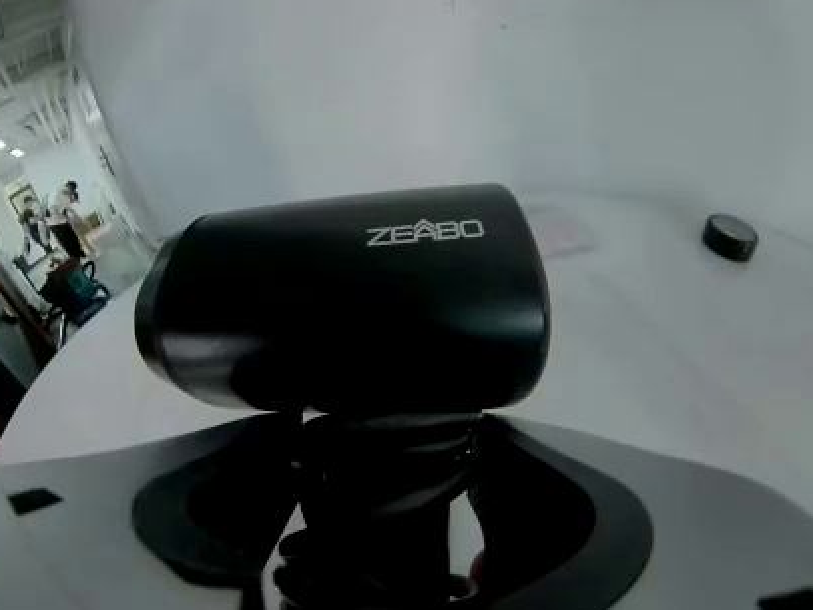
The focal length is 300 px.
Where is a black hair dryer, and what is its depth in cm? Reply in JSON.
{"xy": [345, 296], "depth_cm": 8.1}
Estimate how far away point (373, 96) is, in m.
0.386
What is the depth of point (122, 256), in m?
3.162
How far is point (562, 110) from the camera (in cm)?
26.2
